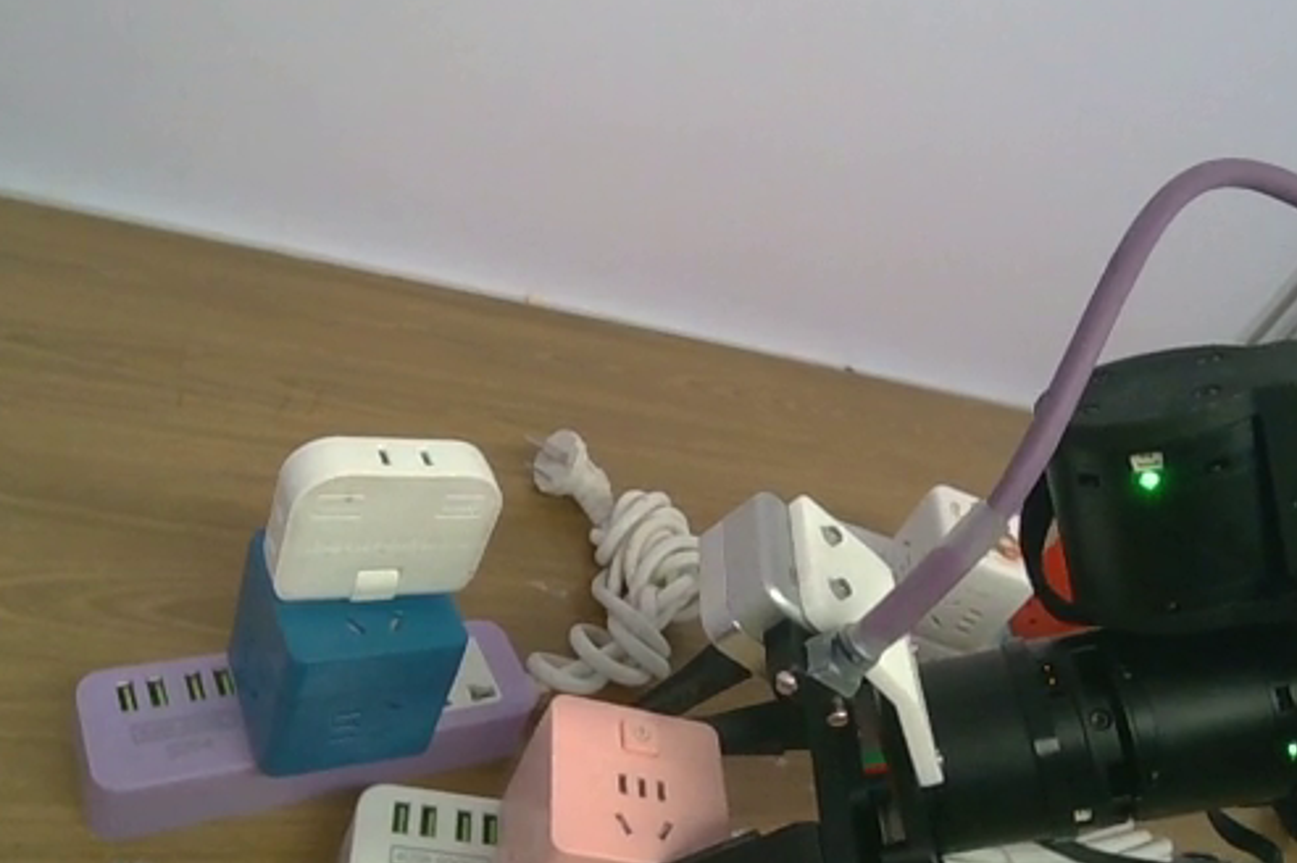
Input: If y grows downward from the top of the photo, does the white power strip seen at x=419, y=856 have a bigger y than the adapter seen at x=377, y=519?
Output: Yes
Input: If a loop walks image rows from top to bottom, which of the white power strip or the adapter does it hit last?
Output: The white power strip
